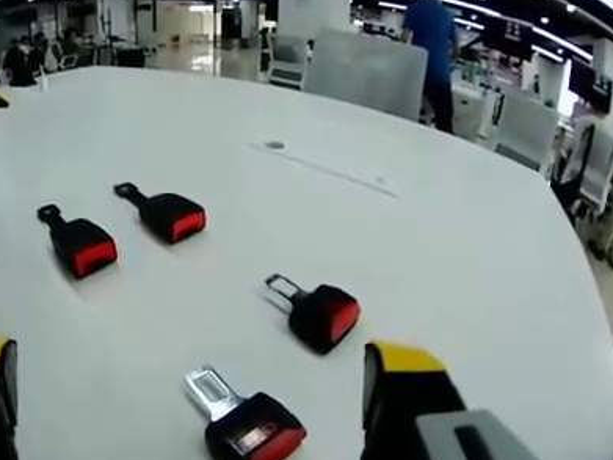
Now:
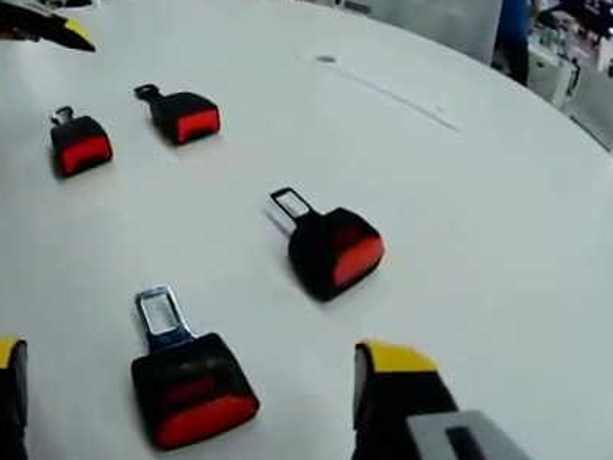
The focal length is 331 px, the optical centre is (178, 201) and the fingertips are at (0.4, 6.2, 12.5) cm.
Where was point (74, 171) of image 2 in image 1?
[85, 273]
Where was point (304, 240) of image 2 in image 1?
[301, 314]
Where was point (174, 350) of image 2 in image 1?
[236, 410]
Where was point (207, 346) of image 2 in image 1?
[259, 401]
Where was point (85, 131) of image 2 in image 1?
[89, 235]
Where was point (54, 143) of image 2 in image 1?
[57, 245]
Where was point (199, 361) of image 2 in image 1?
[258, 412]
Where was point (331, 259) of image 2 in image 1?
[327, 323]
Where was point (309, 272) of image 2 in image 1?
[310, 335]
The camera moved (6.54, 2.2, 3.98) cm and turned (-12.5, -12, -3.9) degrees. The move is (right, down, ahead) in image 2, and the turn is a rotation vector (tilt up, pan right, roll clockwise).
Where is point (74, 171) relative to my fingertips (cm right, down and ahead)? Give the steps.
In image 1: (85, 273)
Lens distortion: small
Without the rotation = (85, 273) rotated by (12.5, 12, 3.9) degrees = (156, 194)
Disparity in x = 156 − 74 = 82 px
Pixels from centre = 156 − 178 = -22 px
Depth = (focal length × move right − pixels from centre × move ahead) ÷ disparity = (331 × 6.54 − (-22) × 3.98) ÷ 82 = (2164.74 − (-87.56)) ÷ 82 = 2252.3 ÷ 82 = 27.5 cm
Right of the camera ≈ -9.0 cm
Down from the camera ≈ -2.6 cm
From the fingertips = (right, down, depth) − fingertips = (-9.0, -2.6, 27.5) − (0.4, 6.2, 12.5) = (-9.4, -8.8, 15.0) cm
Would closing now pinch that exact spot? no
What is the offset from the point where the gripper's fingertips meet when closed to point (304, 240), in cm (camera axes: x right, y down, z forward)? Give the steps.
In image 1: (301, 314)
Lens distortion: too large to triangulate
Depth ≈ 18.4 cm
Right of the camera ≈ 7.4 cm
Down from the camera ≈ 2.3 cm
From the fingertips = (right, down, depth) − fingertips = (7.4, 2.3, 18.4) − (0.4, 6.2, 12.5) = (7.0, -3.9, 5.9) cm
Would closing now pinch that exact spot? no
